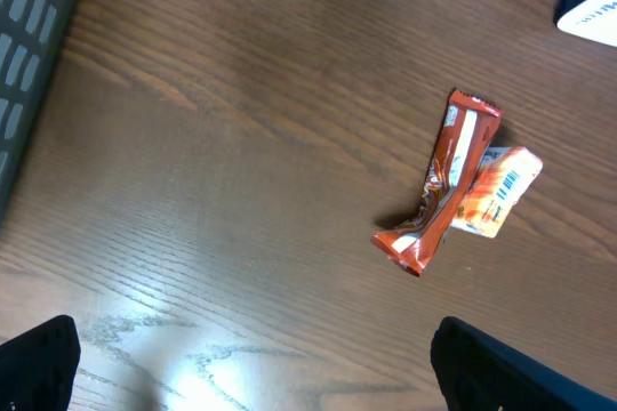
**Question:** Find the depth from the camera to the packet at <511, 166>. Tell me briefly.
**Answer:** Roughly 11.6in.

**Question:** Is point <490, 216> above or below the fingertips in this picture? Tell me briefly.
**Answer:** Point <490, 216> appears above the fingertips in the picture.

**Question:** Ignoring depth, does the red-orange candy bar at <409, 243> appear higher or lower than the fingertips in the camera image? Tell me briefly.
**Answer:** In the camera image, the red-orange candy bar at <409, 243> appears higher than the fingertips.

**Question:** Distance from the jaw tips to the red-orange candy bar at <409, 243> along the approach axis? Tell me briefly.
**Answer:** Still 7.7in.

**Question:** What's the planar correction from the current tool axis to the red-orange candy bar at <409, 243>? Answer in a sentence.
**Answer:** Shift 5.2in to the right and 3.7in down.

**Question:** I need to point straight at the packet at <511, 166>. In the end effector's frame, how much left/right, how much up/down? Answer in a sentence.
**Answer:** It's 8.2in to the right and 1.1in down in the gripper's frame.

